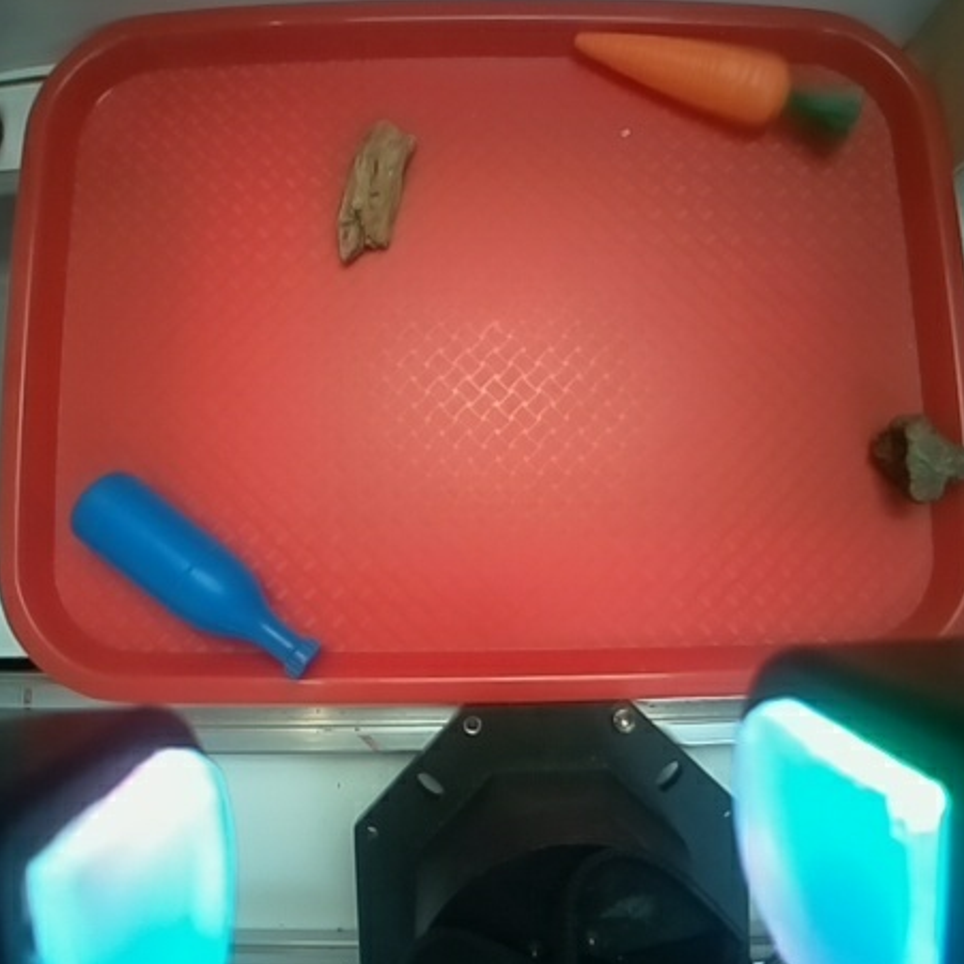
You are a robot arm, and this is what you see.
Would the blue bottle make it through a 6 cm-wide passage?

yes

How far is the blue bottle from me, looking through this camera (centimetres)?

27.2 cm

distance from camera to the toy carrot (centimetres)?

30.1 cm

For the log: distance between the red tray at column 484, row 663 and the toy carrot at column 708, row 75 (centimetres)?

27.2 cm

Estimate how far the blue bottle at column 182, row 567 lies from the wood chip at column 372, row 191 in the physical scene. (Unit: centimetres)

17.3 cm

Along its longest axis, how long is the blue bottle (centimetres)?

11.3 cm

